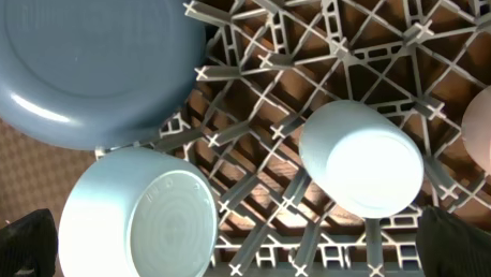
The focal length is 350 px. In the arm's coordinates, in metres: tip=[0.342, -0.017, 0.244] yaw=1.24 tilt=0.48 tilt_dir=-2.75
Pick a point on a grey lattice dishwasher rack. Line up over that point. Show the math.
Grey lattice dishwasher rack: pixel (237, 46)
Spot straight below the gripper: (313, 146)
Error right in the picture ≈ -0.087 m
Error up in the picture ≈ 0.078 m
Picture right, in the arm's axes = (cos(yaw), sin(yaw)) = (cos(1.24), sin(1.24)) = (0.325, 0.946)
Picture up, in the arm's axes = (-sin(yaw), cos(yaw)) = (-0.946, 0.325)
Move = error right × picture right + error up × picture up = -0.087 × (0.325, 0.946) + 0.078 × (-0.946, 0.325) = (-0.102, -0.057) m
New position = tip + move = (0.342, -0.017) + (-0.102, -0.057) = (0.240, -0.074) m
Distance to move = √((-0.102)² + (-0.057)²) = 0.117 m
Lined up already (within 0.02 m)? 0.117 ≥ 0.02, so no
